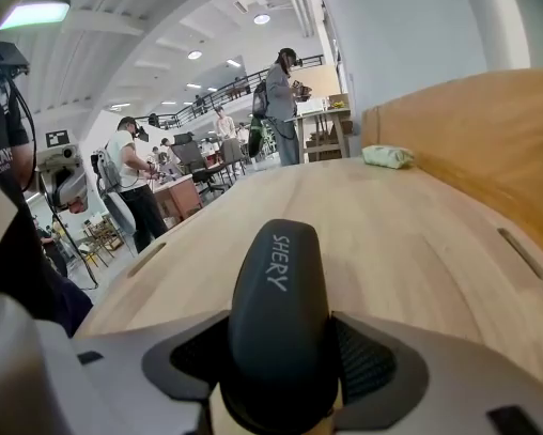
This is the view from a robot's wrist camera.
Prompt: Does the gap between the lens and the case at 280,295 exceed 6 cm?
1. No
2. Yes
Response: 2. Yes

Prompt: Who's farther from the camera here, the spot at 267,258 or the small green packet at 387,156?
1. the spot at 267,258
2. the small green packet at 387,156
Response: 2. the small green packet at 387,156

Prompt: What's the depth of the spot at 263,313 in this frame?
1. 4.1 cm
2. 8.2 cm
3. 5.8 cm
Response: 2. 8.2 cm

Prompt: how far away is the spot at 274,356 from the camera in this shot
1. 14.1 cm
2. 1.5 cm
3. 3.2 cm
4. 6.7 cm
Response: 4. 6.7 cm

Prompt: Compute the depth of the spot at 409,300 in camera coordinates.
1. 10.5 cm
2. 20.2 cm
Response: 1. 10.5 cm

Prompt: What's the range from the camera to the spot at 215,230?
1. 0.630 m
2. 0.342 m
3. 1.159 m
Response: 2. 0.342 m

